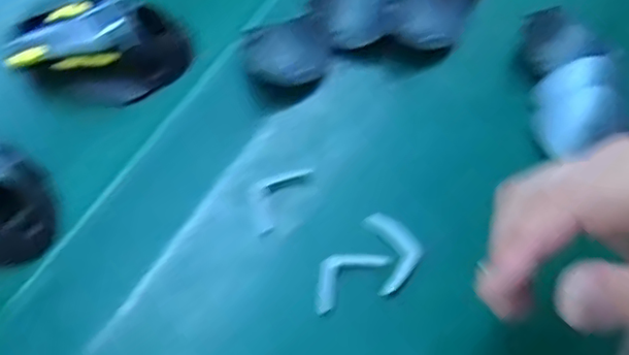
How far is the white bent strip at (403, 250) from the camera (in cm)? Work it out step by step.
Endpoints: (376, 212), (394, 292)
True span: about 4.8 cm
Span in pixels = sqrt((394 - 376)^2 + (292 - 212)^2) = 82 px
Focal length: about 600 px
Distance from the camera = focal length * true span / span in pixels = 600 * 4.8 / 82 = 35.1 cm
